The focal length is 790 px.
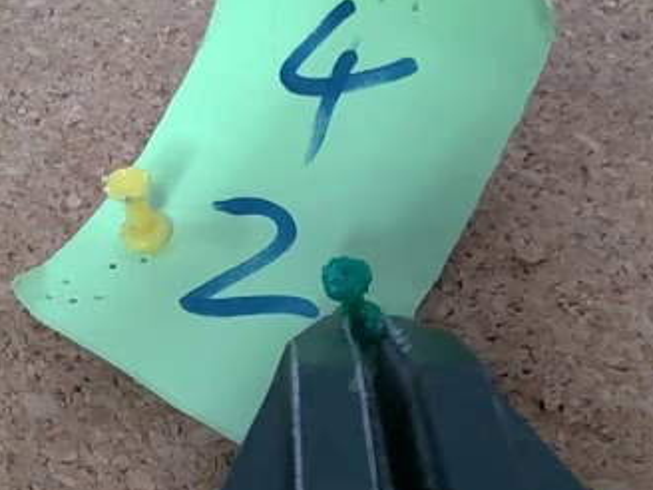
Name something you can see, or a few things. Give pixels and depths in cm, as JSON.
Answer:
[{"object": "yellow pushpin", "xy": [136, 216], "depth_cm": 11.2}, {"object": "green note", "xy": [305, 216], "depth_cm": 11.9}, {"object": "green pushpin", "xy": [345, 285], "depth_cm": 10.2}]

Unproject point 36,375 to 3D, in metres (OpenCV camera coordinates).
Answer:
(-0.041, 0.019, 0.108)

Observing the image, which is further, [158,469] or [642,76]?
[642,76]

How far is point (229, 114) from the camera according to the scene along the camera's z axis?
0.421ft

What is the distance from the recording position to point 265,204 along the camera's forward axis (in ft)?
0.394

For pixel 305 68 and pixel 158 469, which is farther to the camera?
pixel 305 68

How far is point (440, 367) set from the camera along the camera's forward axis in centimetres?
8.1

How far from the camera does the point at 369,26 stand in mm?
123

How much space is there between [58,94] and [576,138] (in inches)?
3.42

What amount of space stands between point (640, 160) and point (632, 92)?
0.044 feet

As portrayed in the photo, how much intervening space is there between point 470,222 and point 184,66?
5.8cm

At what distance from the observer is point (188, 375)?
10.6 cm

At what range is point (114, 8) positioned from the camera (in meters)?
0.148

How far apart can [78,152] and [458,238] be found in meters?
0.064

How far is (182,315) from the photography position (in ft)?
0.364

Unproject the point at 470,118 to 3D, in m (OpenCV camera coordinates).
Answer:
(0.021, -0.018, 0.119)

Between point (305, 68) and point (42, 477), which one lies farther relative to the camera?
point (305, 68)

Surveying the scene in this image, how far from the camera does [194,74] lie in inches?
5.23
